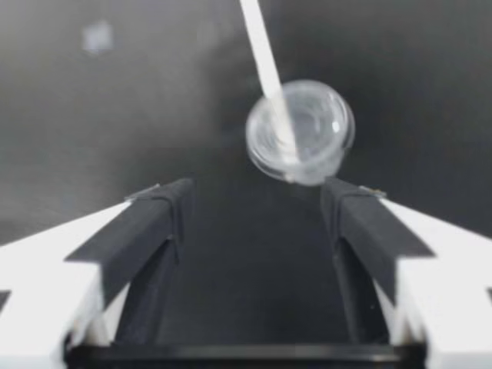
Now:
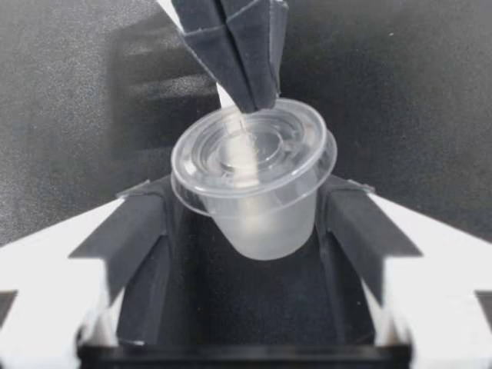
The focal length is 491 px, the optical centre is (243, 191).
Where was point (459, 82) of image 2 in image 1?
[419, 74]
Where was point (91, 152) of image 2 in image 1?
[174, 148]
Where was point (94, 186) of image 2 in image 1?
[177, 169]
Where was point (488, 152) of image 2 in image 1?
[440, 116]
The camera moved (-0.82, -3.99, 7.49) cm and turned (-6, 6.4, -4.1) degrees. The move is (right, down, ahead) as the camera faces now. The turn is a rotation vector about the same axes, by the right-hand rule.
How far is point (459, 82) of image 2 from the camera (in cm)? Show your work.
Same point in image 1: (419, 74)
Lens distortion: small
With the camera's turn undone = (419, 74) rotated by (6, -6.4, 4.1) degrees = (373, 34)
Parallax in x = 373 − 459 = -86 px
Pixels from centre = 373 − 243 = 130 px
Depth = (focal length × move right − pixels from centre × move ahead) / parallax = (491 × (-0.82) − 130 × 7.49) / (-86) = (-402.62 − 973.7) / (-86) = -1376.32 / (-86) = 16.0 cm
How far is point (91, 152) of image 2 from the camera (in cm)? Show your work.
Same point in image 1: (174, 148)
Lens distortion: small
With the camera's turn undone = (174, 148) rotated by (6, -6.4, 4.1) degrees = (121, 87)
Parallax in y = 87 − 152 = -65 px
Pixels from centre = 87 − 191 = -104 px
Depth = (focal length × move down − pixels from centre × move ahead) / parallax = (491 × (-3.99) − (-104) × 7.49) / (-65) = (-1959.09 − (-778.96)) / (-65) = -1180.13 / (-65) = 18.2 cm
